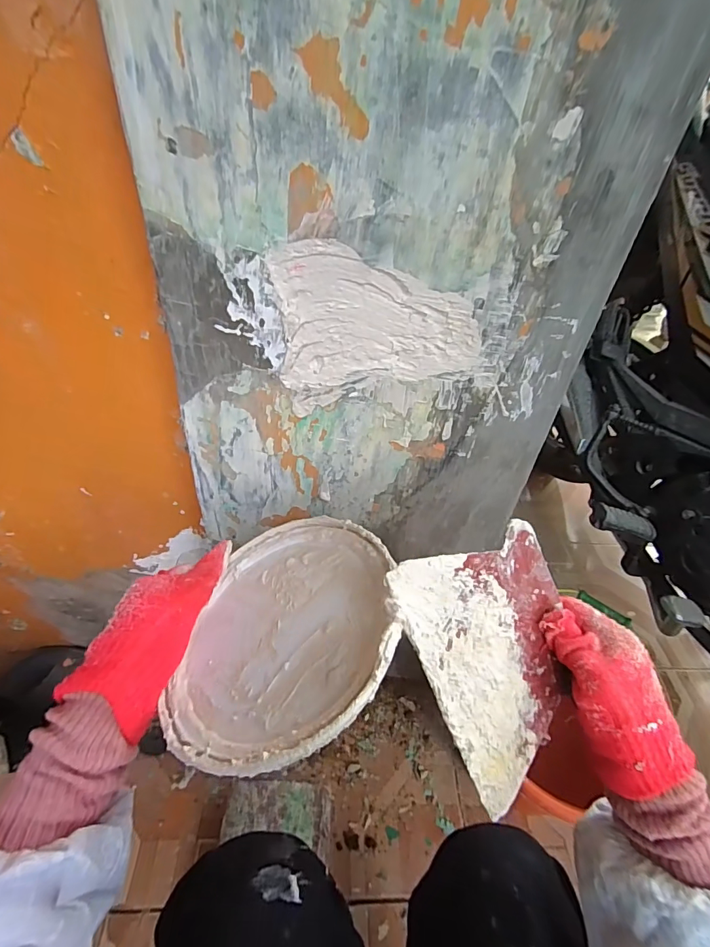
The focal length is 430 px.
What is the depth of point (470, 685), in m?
0.293
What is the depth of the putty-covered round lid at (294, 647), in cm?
29.6
